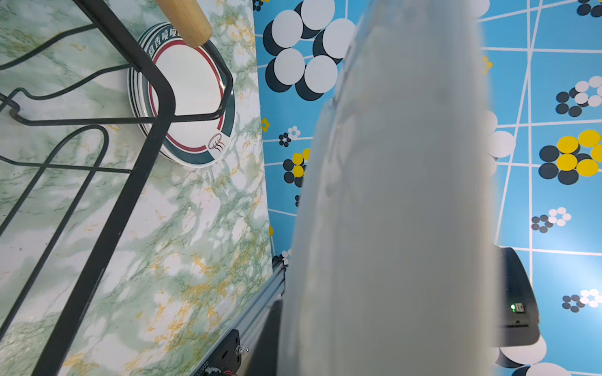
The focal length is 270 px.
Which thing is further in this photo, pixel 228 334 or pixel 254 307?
pixel 254 307

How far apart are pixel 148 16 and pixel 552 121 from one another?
2.165 feet

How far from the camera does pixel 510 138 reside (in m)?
0.499

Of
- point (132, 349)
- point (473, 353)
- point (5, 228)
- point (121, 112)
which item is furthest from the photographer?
point (132, 349)

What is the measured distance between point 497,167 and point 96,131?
0.634 meters

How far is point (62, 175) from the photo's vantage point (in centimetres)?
25.7

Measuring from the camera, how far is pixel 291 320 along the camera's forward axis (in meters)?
0.076

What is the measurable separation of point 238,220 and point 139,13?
35.1cm

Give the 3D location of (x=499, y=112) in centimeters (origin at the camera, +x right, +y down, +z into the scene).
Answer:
(36.7, -13.2, 49.5)

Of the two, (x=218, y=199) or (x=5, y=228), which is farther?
(x=218, y=199)

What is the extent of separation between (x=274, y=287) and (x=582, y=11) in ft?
2.536

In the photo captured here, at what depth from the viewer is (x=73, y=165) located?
0.265 m

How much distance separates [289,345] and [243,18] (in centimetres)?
58.5

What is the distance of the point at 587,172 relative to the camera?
47.2cm

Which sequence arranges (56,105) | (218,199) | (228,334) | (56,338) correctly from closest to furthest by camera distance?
(56,338)
(56,105)
(218,199)
(228,334)

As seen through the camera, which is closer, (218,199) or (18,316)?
(18,316)

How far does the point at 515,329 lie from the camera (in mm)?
233

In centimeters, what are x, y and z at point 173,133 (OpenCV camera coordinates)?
(-16.3, -6.7, 34.1)

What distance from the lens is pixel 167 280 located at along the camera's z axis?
0.382 metres

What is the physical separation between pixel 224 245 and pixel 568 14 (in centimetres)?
69.1

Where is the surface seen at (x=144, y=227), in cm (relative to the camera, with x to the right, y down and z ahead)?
(-19.3, 4.4, 34.2)

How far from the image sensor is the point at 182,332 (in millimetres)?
412

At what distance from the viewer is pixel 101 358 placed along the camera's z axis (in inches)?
12.06
